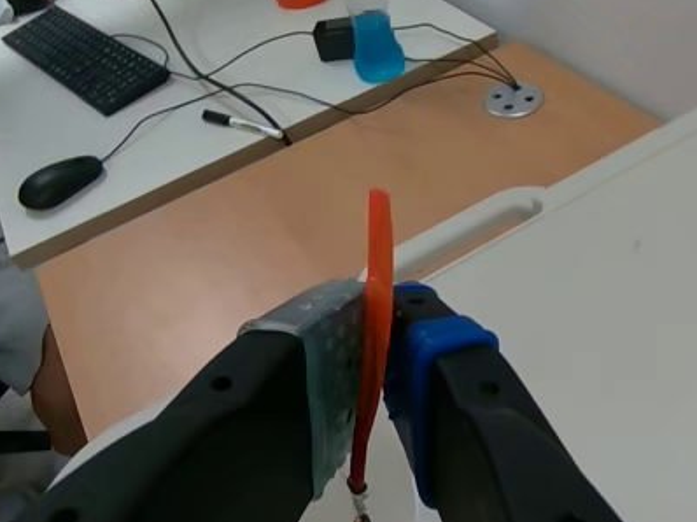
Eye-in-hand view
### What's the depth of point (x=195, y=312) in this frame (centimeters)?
73cm.

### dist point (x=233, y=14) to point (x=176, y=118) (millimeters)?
293mm.

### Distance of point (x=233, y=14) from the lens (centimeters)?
119cm.

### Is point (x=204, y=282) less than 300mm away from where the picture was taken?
Nope.

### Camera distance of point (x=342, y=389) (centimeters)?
12cm.

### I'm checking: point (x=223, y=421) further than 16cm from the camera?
Nope.

